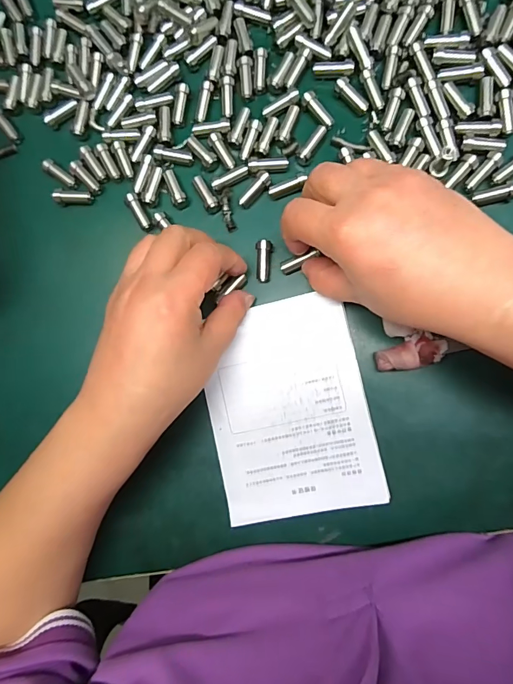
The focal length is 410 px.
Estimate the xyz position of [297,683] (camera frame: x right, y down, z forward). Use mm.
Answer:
(19, 161, 195)

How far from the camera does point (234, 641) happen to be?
216 mm

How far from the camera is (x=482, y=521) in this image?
10.11 inches

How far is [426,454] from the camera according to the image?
0.26 m

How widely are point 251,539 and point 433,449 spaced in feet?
0.43

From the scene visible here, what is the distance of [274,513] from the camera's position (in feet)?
0.89

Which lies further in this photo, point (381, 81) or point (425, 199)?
point (381, 81)

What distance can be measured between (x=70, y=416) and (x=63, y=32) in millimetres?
286

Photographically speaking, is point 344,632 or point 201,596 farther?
point 201,596

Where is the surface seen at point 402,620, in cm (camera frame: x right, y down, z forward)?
(7.5, 14.3, 21.3)

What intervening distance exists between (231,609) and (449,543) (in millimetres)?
134

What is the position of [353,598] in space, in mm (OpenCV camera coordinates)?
(53, 139, 224)

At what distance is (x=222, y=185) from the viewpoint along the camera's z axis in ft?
0.93

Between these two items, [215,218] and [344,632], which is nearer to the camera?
[344,632]

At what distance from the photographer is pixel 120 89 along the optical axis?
0.30 m

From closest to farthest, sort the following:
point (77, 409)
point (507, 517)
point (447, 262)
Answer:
point (447, 262) → point (77, 409) → point (507, 517)

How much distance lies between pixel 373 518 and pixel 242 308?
0.16 m

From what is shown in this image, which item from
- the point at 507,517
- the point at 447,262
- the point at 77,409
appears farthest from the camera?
the point at 507,517

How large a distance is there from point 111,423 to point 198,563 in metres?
0.12

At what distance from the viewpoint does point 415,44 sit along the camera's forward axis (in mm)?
270

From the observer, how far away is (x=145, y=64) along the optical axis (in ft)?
0.97

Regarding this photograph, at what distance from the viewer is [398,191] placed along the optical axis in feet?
0.65

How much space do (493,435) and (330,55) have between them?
272 millimetres
